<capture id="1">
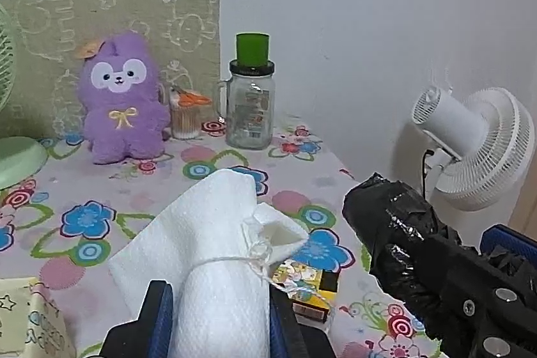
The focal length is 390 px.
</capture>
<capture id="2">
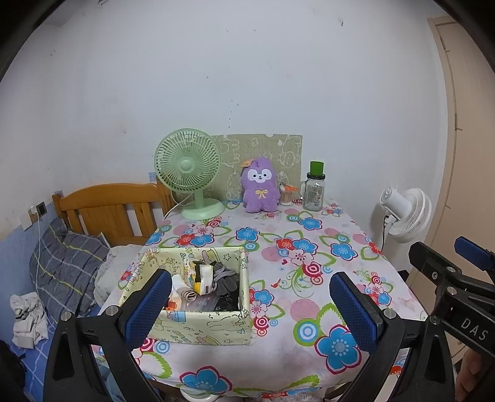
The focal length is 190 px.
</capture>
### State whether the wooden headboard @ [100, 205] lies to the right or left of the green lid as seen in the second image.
Left.

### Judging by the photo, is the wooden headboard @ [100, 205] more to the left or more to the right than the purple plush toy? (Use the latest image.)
Left.

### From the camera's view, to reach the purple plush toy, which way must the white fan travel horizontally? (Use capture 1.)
Left.

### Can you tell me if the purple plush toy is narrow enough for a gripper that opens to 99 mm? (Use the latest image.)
No.

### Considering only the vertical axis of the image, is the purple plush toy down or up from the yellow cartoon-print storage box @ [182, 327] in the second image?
Up.

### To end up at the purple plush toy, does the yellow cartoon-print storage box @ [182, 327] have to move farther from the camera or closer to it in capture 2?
Farther.

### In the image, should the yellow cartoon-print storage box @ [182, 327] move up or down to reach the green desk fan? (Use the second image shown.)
Up.

